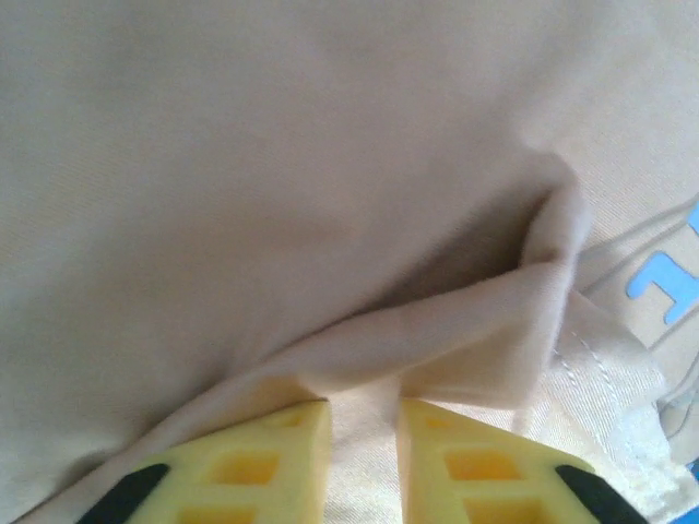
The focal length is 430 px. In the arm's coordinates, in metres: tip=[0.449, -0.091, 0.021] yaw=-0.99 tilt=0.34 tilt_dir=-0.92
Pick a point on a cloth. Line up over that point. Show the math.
Cloth: pixel (469, 338)
Where the gripper would land: (360, 422)
Gap right in the image ≈ 0.021 m
Gap up in the image ≈ 0.021 m
Image right, in the arm's axes = (cos(yaw), sin(yaw)) = (cos(-0.99), sin(-0.99)) = (0.549, -0.836)
Image up, in the arm's axes = (-sin(yaw), cos(yaw)) = (0.836, 0.549)
Move = gap right × image right + gap up × image up = 0.021 × (0.549, -0.836) + 0.021 × (0.836, 0.549) = (0.029, -0.006) m
Target = tip + move = (0.449, -0.091) + (0.029, -0.006) = (0.478, -0.097) m
Distance to move = √(0.029² + (-0.006)²) = 0.030 m
Lined up to begin with (within 0.02 m)? 0.030 ≥ 0.02, so no
